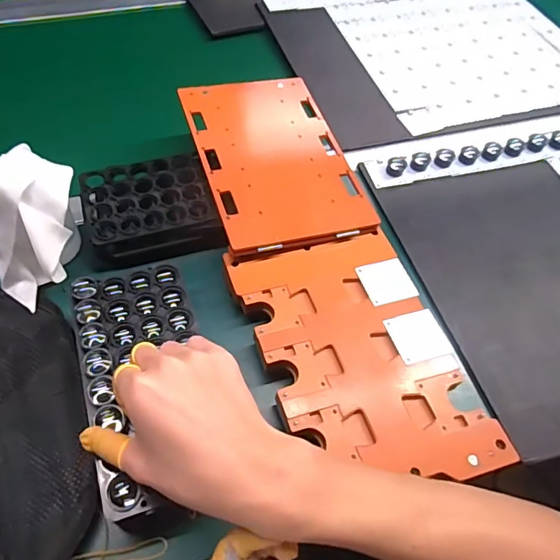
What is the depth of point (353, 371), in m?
0.41
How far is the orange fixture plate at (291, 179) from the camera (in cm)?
52.3
